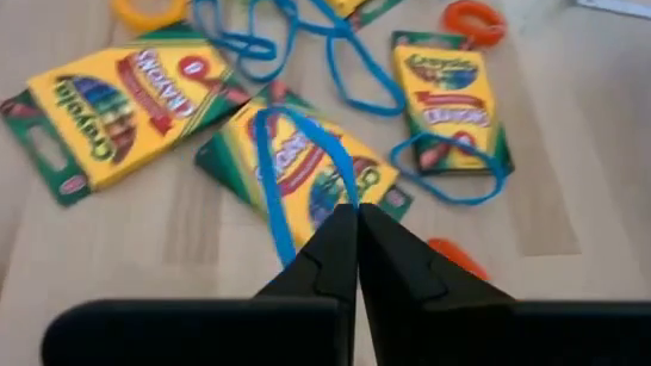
What would the yellow crayon box seen at (x=119, y=103) measure tip to tip? Roughly 11.3 centimeters at its longest.
Compare the depth of the yellow-and-green crayon box seen at (x=440, y=72) and the yellow crayon box seen at (x=119, y=103). Which is farther? The yellow-and-green crayon box is further away.
